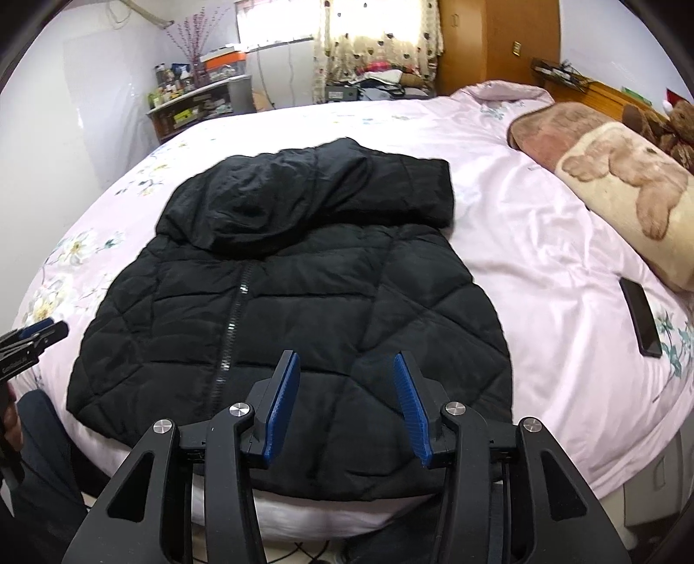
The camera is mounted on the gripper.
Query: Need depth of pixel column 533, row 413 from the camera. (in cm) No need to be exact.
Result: 16 centimetres
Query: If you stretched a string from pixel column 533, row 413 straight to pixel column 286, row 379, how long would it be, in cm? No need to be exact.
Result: 20 centimetres
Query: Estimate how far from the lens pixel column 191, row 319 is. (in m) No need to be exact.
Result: 0.21 metres
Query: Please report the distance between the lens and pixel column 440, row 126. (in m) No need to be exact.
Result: 0.65 metres
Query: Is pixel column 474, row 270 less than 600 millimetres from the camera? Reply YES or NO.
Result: YES
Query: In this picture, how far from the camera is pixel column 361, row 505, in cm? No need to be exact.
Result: 14 centimetres
